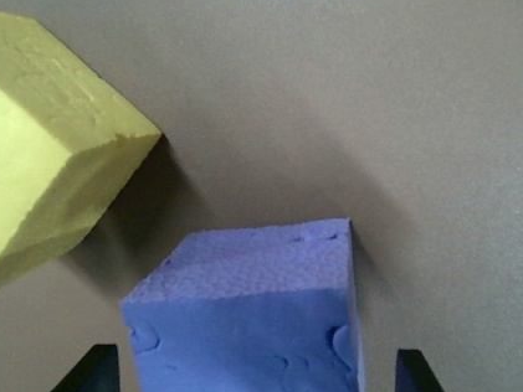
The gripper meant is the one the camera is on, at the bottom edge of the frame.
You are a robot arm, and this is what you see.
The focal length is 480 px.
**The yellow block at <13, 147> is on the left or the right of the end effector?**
left

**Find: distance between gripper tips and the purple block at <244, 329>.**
about 4.9 centimeters

